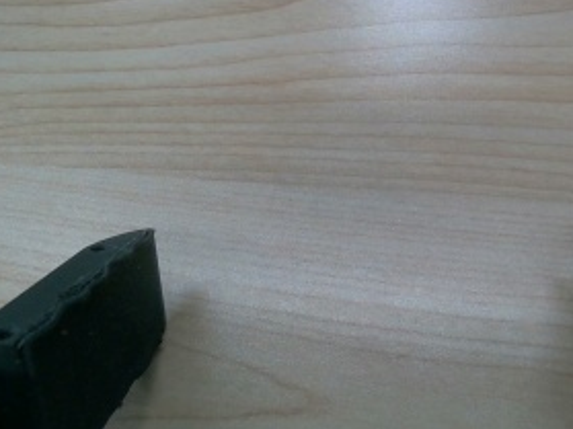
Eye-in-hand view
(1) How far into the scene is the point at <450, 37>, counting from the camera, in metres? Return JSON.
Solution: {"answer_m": 0.131}
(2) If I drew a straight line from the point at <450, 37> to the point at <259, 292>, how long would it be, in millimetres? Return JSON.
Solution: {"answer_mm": 95}
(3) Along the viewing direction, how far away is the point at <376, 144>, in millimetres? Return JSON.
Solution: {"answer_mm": 116}
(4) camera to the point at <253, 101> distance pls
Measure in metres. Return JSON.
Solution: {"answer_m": 0.127}
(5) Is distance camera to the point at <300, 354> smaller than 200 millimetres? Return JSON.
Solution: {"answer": true}
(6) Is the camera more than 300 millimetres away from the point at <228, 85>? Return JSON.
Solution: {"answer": false}
